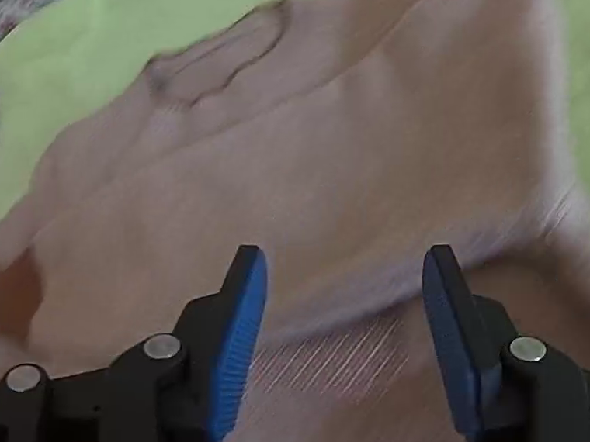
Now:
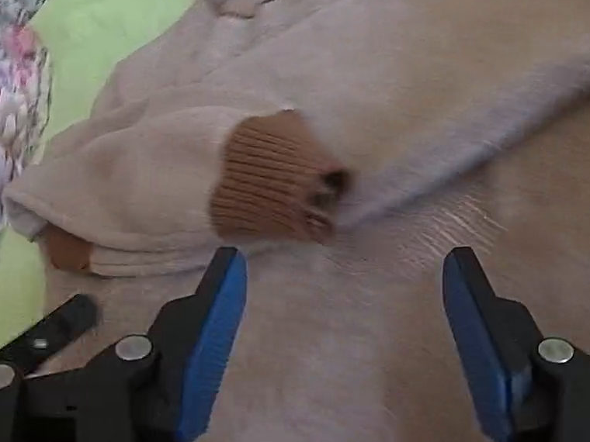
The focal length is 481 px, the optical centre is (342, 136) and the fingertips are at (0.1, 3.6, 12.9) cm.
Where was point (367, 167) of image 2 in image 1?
[291, 294]
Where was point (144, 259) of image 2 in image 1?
[76, 351]
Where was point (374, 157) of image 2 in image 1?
[298, 286]
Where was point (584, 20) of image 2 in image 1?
[508, 177]
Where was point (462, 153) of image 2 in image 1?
[378, 299]
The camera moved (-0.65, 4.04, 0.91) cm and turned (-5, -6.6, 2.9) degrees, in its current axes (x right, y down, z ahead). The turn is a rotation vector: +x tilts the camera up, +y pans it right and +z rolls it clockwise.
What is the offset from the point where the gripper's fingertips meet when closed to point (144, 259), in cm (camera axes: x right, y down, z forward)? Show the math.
In image 1: (76, 351)
Lens distortion: too large to triangulate
Depth ≈ 26.1 cm
Right of the camera ≈ -11.7 cm
Down from the camera ≈ 7.3 cm
From the fingertips = (right, down, depth) - fingertips = (-11.7, 7.3, 26.1) - (0.1, 3.6, 12.9) = (-11.8, 3.7, 13.2) cm
Between the fingers? no
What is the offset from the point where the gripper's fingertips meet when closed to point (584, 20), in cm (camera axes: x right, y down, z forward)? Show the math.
In image 1: (508, 177)
Lens distortion: too large to triangulate
Depth ≈ 14.6 cm
Right of the camera ≈ 8.3 cm
Down from the camera ≈ -4.0 cm
From the fingertips = (right, down, depth) - fingertips = (8.3, -4.0, 14.6) - (0.1, 3.6, 12.9) = (8.2, -7.6, 1.7) cm
Between the fingers? no
